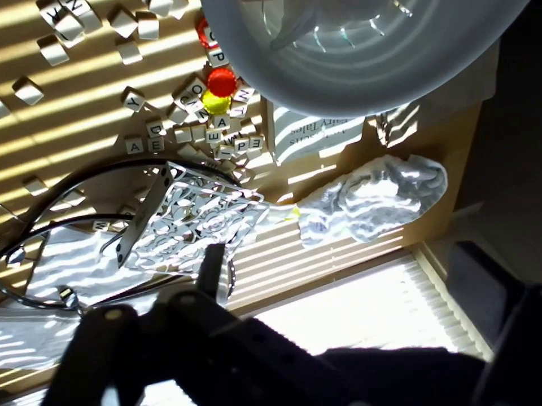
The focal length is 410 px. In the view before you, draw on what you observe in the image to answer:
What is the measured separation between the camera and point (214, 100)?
47.4 cm

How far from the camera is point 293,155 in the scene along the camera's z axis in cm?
54.8

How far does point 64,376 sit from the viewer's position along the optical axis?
0.277 ft

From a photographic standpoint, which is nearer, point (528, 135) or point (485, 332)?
point (485, 332)

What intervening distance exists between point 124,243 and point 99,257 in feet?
0.258

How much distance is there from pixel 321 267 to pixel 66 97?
56.9 centimetres

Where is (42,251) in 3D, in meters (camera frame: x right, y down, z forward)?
(-0.308, 0.065, 0.550)

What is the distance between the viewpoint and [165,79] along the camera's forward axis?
0.444 m

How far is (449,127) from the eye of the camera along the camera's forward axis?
66.0 cm

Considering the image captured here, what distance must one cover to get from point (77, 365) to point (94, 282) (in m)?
0.592

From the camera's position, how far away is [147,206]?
1.703 ft

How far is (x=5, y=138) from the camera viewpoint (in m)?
0.433

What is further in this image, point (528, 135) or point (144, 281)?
point (528, 135)

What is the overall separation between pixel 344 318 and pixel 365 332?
51 millimetres

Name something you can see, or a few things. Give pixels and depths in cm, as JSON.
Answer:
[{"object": "patterned metal box", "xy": [191, 225], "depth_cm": 54.3}, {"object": "table", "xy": [339, 254], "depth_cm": 81.6}, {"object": "white cloth", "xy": [377, 197], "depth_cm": 64.6}, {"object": "book", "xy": [315, 138], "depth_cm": 54.4}]

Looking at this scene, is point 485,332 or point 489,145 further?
point 489,145

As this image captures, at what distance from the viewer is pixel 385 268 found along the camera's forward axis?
0.919 meters

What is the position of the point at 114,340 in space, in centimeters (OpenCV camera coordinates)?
(-3.6, 3.2, 9.5)
